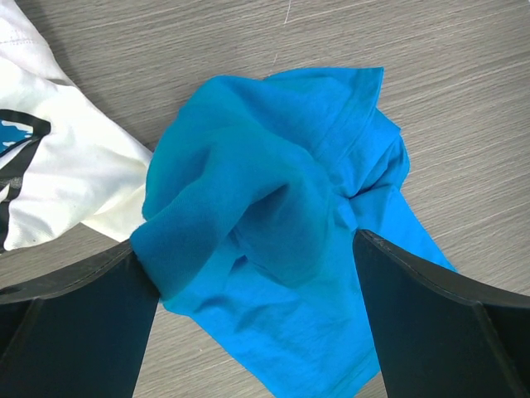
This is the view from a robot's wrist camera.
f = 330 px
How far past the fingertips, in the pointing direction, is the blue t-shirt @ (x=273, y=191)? approx. 16 millimeters
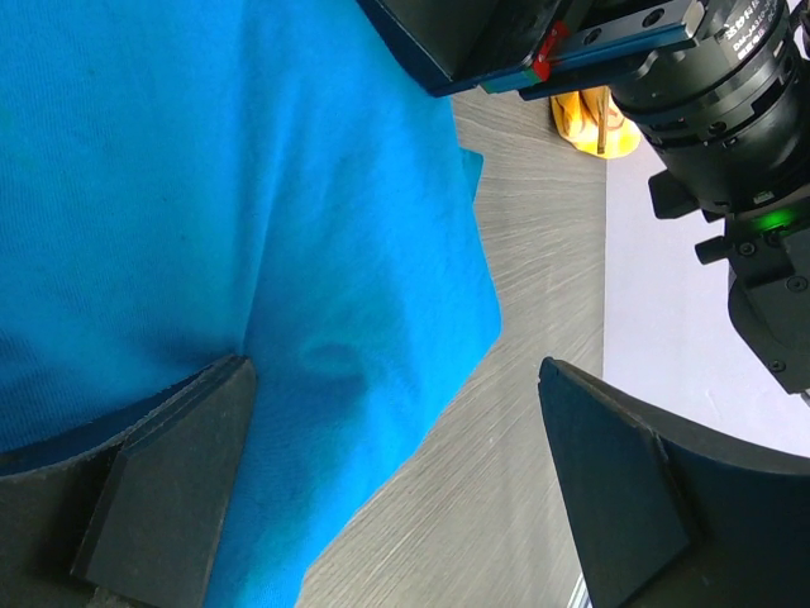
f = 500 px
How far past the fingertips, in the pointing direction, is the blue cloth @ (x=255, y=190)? approx. 31 millimeters
